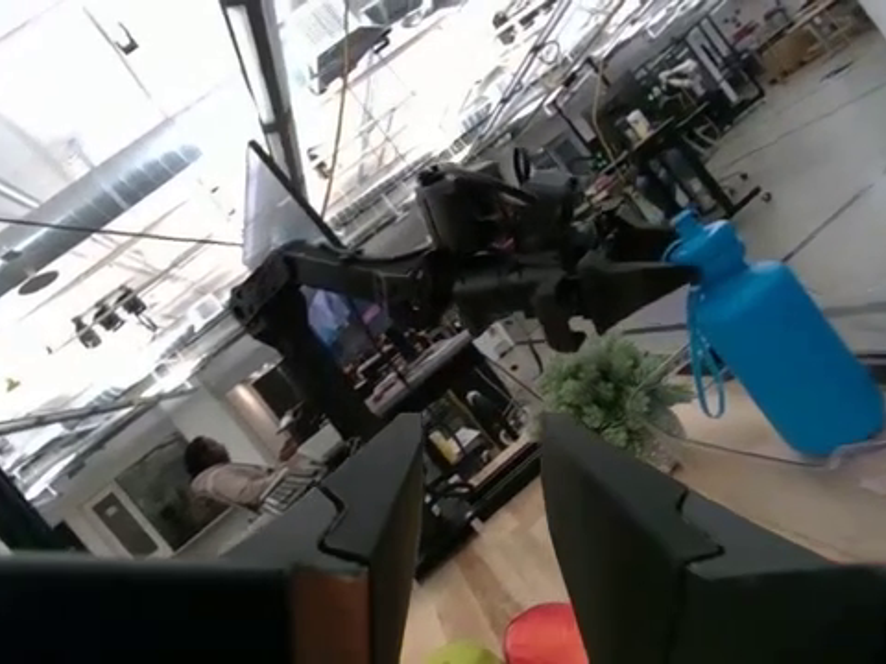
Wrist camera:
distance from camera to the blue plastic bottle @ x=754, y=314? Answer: It's roughly 16.3 inches from the lens.
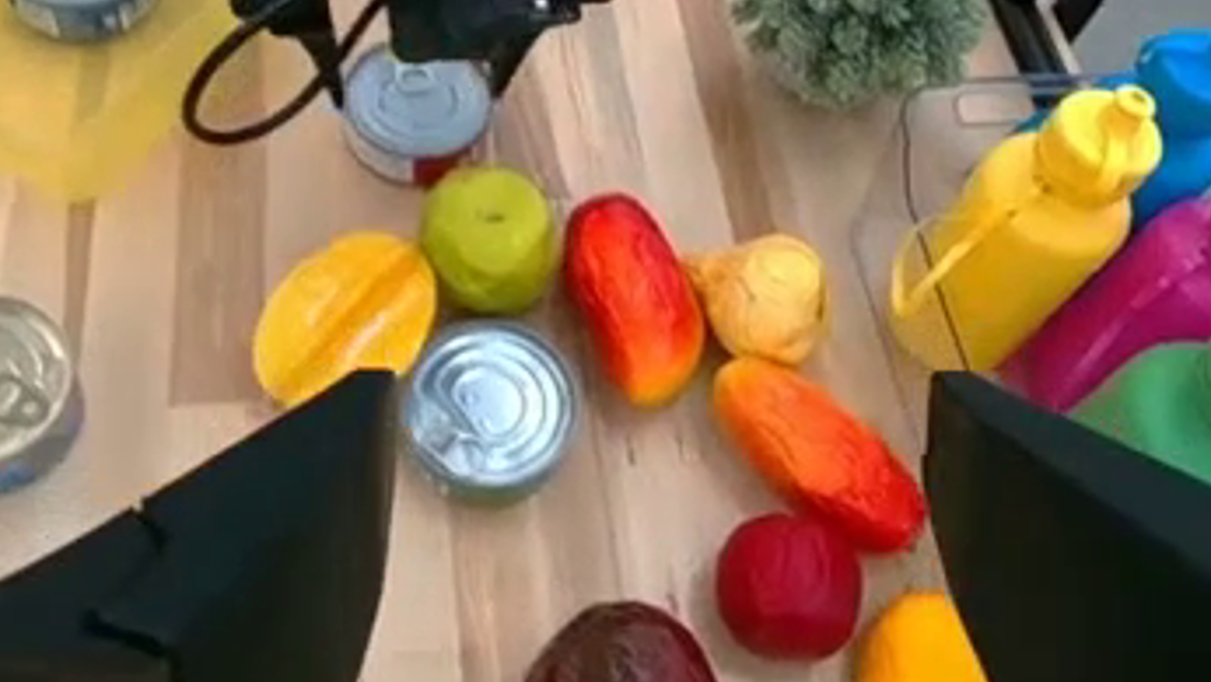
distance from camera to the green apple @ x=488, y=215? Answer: It's roughly 22.5 inches from the lens.
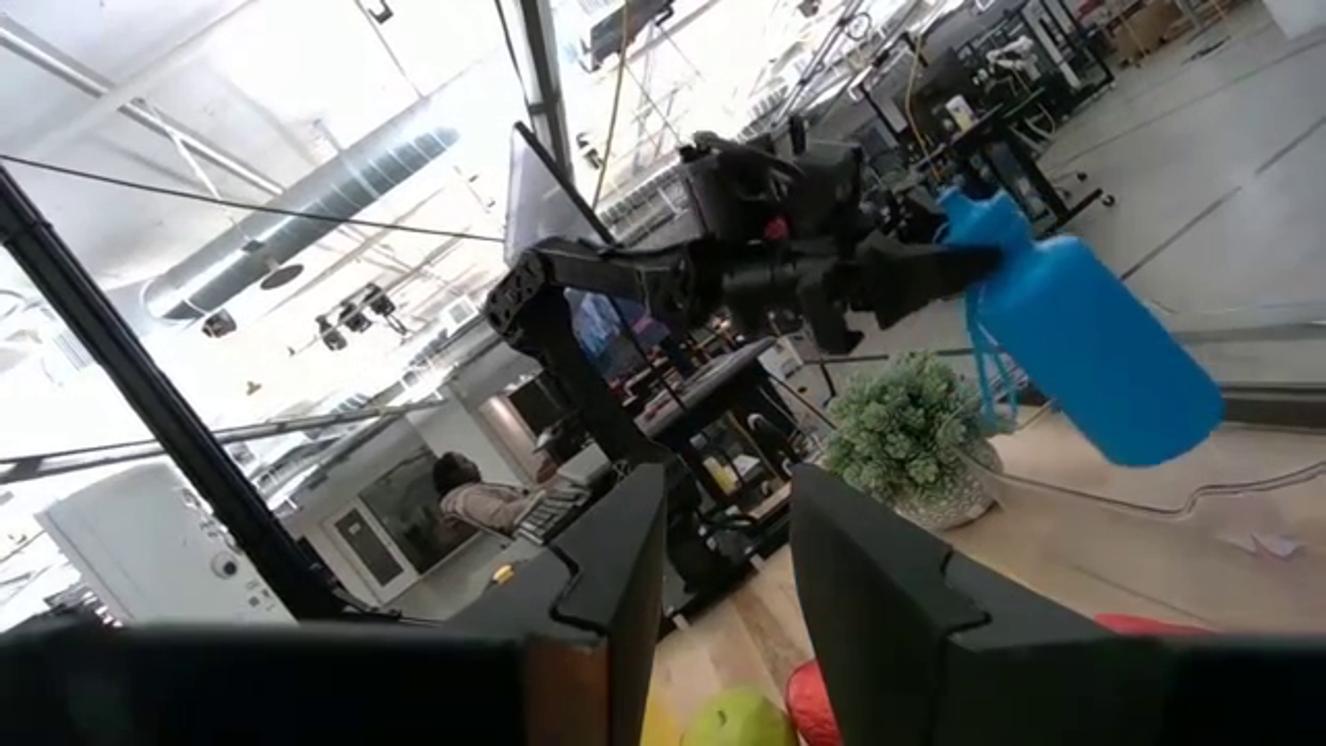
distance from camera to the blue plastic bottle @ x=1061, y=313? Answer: It's roughly 15.0 inches from the lens.
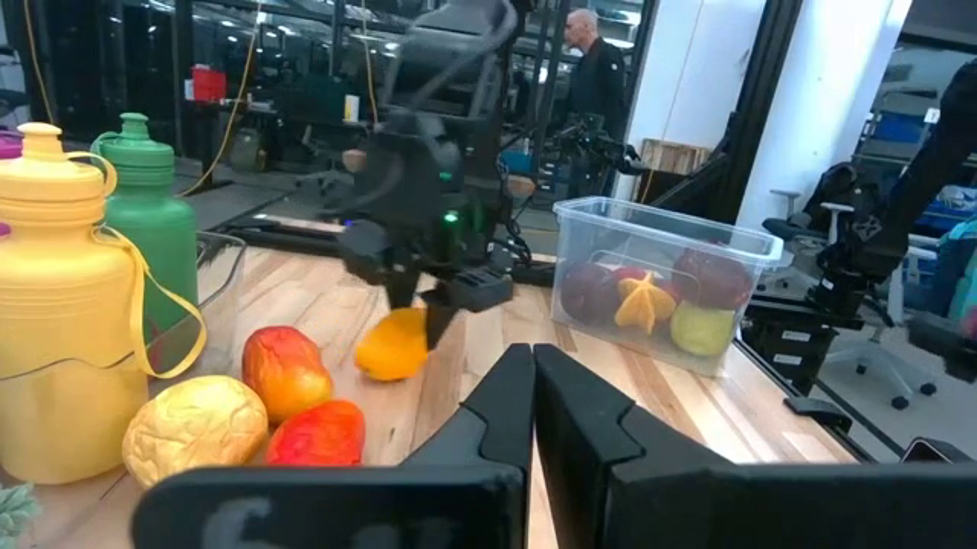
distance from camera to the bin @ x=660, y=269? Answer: It's roughly 21.7 inches from the lens.
